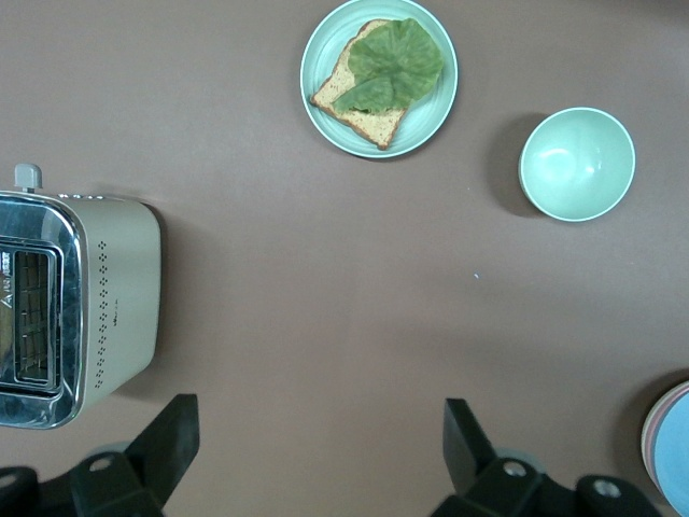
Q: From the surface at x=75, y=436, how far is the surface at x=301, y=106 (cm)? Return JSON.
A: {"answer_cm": 60.1}
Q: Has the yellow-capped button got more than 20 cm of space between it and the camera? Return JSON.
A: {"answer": null}
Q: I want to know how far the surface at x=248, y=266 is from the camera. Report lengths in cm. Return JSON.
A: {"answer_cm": 58.9}
